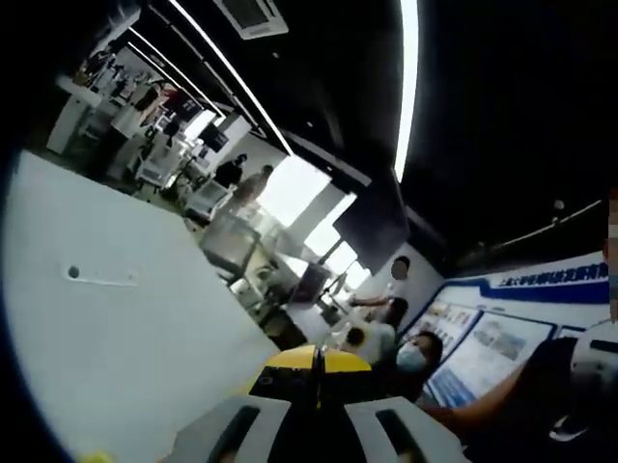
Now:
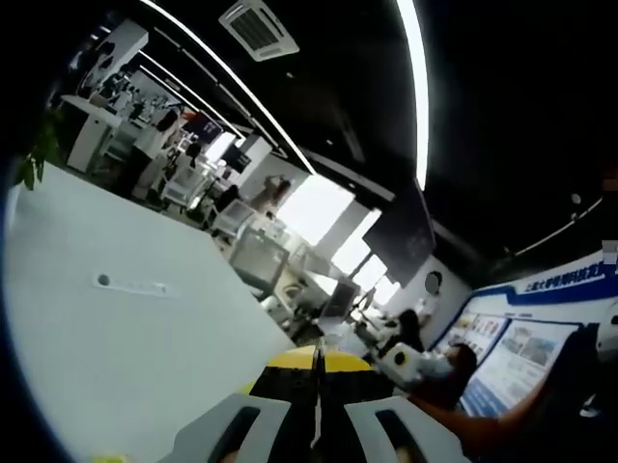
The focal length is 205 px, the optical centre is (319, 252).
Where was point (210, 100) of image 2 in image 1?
[193, 78]
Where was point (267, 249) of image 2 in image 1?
[240, 231]
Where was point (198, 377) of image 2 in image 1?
[168, 368]
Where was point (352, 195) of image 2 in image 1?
[329, 178]
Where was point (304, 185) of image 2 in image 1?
[281, 166]
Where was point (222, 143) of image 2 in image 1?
[201, 121]
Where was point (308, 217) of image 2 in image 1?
[283, 198]
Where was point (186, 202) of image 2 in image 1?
[161, 181]
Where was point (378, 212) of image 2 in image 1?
[353, 196]
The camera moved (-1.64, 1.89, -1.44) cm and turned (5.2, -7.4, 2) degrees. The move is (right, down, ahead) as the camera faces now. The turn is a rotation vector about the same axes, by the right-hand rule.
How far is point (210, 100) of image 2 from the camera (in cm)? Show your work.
In image 1: (193, 78)
Lens distortion: too large to triangulate
Depth ~ 459.3 cm
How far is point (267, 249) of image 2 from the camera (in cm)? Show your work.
In image 1: (240, 231)
Lens distortion: small
Corrected for the turn = (240, 231) rotated by (-5.2, 7.4, -2) degrees = (269, 252)
Shift in y = 252 - 249 = 3 px, too small to triangulate
Depth ~ 153.5 cm
